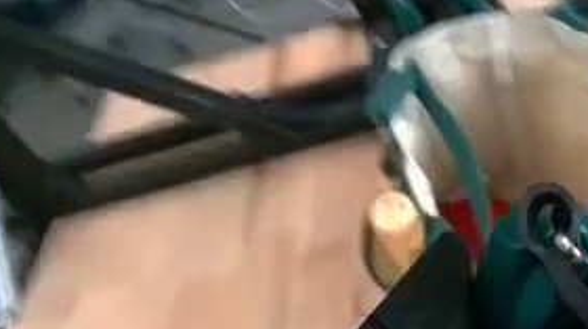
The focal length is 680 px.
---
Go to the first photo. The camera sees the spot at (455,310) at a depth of 75 mm.
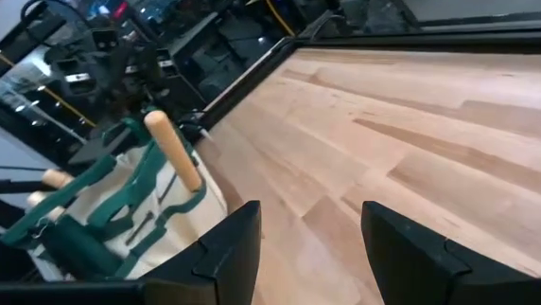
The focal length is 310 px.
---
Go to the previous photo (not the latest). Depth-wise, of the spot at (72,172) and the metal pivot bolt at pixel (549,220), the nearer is the metal pivot bolt at pixel (549,220).
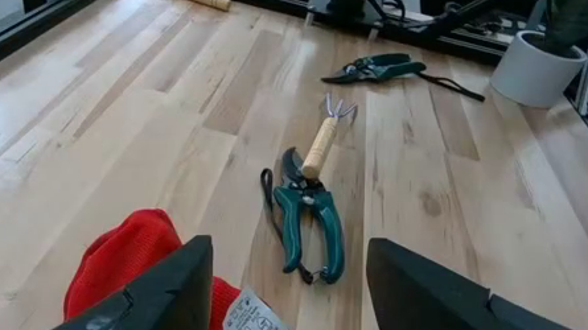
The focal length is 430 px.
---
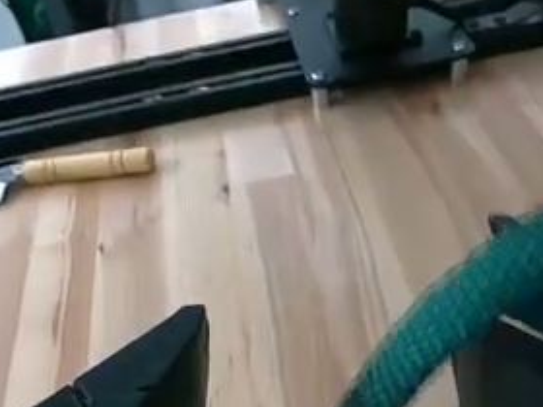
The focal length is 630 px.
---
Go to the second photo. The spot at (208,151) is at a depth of 657 mm.
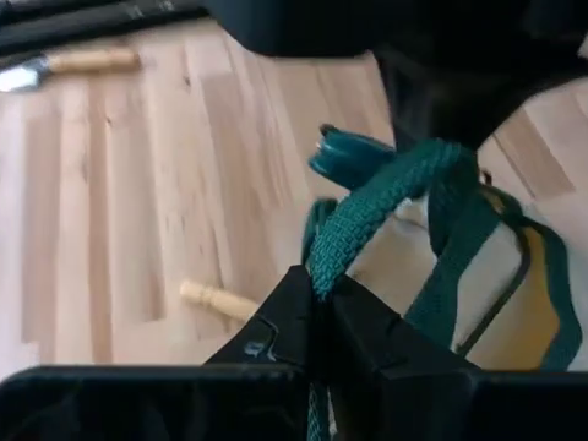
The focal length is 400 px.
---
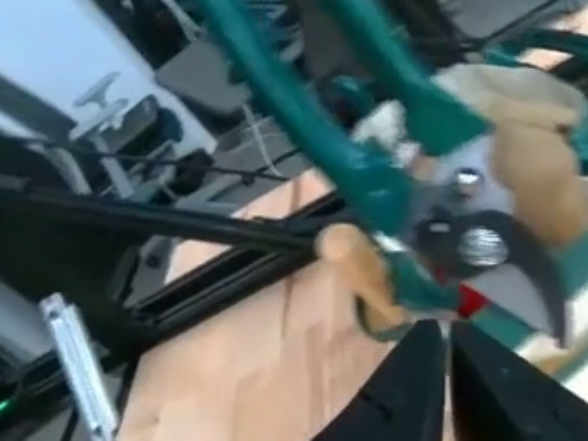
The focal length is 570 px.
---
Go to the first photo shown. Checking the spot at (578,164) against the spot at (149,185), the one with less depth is the spot at (578,164).
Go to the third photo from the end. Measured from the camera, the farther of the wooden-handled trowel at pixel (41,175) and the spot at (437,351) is the wooden-handled trowel at pixel (41,175).
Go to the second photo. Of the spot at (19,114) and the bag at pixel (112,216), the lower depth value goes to the bag at pixel (112,216).
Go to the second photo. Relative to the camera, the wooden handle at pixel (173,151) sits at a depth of 278 mm.
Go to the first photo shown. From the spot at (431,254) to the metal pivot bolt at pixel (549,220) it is 19 mm.
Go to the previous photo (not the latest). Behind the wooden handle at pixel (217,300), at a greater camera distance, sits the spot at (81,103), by 95 mm.
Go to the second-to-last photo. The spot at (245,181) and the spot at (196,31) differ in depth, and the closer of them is the spot at (245,181).
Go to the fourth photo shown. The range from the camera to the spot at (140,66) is 523 mm.
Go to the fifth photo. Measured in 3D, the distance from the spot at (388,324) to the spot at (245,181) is 295 mm.
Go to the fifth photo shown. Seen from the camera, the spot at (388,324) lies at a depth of 73 mm.
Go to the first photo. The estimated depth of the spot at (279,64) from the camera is 693 mm.
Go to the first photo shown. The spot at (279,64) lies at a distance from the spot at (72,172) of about 211 mm.
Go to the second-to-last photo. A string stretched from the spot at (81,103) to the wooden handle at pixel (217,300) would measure 263 mm.
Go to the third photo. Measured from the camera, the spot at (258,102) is 496 mm away.
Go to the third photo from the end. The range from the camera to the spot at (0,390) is 329 mm.
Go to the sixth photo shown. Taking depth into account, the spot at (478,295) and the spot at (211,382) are 373 mm apart.
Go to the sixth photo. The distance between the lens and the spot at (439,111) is 175 mm.
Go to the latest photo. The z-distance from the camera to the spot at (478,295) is 195 mm.
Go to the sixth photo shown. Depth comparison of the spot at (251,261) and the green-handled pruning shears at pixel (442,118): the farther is the spot at (251,261).
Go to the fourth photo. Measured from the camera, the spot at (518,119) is 435 mm away.
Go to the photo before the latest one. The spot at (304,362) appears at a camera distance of 61 mm.
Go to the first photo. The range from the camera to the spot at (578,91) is 330 mm.
